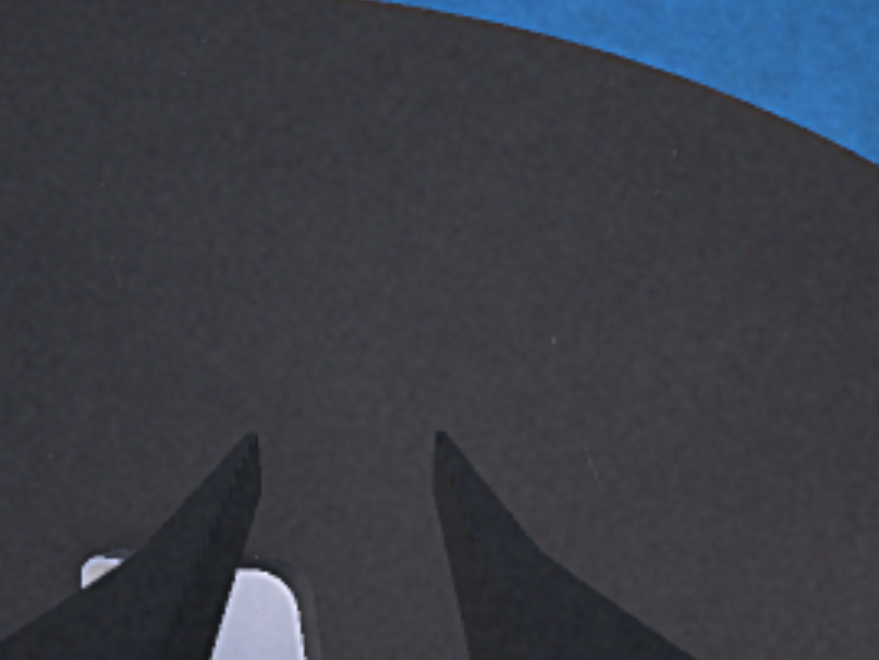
[request] How should I move — left/right, up/down — so the gripper aims at the surface at [305, 233] (mm)?
[reply] Left: 22mm / up: 39mm
[request] Say the depth of the surface at [305, 233]. Give it in mm.
[reply] About 258mm
[request] Relative to the gripper, how far over to the left or right is the surface at [511, 217] (mm)?
[reply] Right: 67mm
[request] how far is the surface at [511, 217] in front of gripper along the direction its pointing
Give it in mm.
[reply] About 127mm
